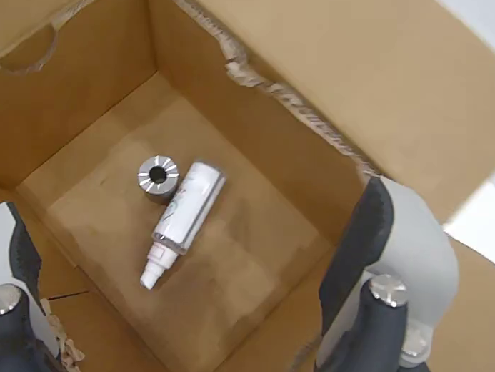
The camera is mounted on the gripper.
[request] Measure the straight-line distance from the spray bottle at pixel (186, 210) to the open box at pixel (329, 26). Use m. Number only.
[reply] 0.203
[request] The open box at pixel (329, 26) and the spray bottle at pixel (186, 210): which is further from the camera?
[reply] spray bottle
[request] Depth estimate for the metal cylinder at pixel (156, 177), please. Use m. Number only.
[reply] 0.344
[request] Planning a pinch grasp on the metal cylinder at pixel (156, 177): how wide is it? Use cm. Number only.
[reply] 3.9
